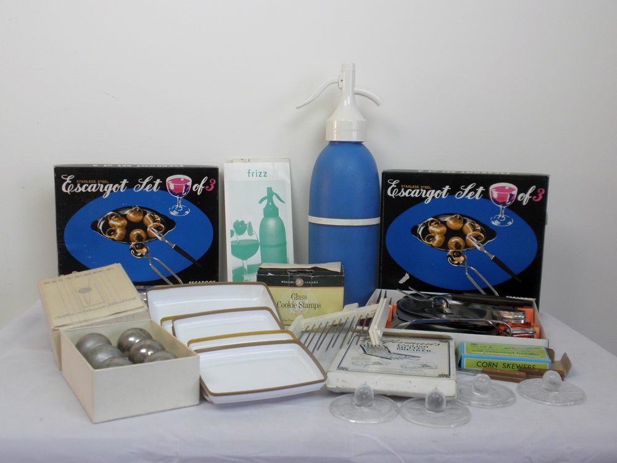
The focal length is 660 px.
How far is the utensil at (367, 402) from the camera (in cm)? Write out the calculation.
Opposite edges: (330, 403), (398, 407)
Physical size ≈ 7.1 cm
Apparent size = √((398 − 330)² + (407 − 403)²) = 68 px
Distance from the camera = focal length × physical size ÷ apparent size = 660 × 7.1 ÷ 68 = 68.9 cm
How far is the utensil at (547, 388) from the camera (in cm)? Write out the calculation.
Opposite edges: (516, 391), (583, 391)
Physical size ≈ 7.5 cm
Apparent size = 583 − 516 = 67 px
Distance from the camera = focal length × physical size ÷ apparent size = 660 × 7.5 ÷ 67 = 73.9 cm
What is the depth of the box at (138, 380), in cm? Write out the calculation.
Opposite edges: (61, 371), (199, 371)
Physical size ≈ 15.5 cm
Apparent size = 199 − 61 = 138 px
Distance from the camera = focal length × physical size ÷ apparent size = 660 × 15.5 ÷ 138 = 74.1 cm
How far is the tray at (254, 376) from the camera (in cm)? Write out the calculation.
Opposite edges: (200, 386), (324, 371)
Physical size ≈ 14.1 cm
Apparent size = √((324 − 200)² + (386 − 371)²) = 125 px
Distance from the camera = focal length × physical size ÷ apparent size = 660 × 14.1 ÷ 125 = 74.4 cm
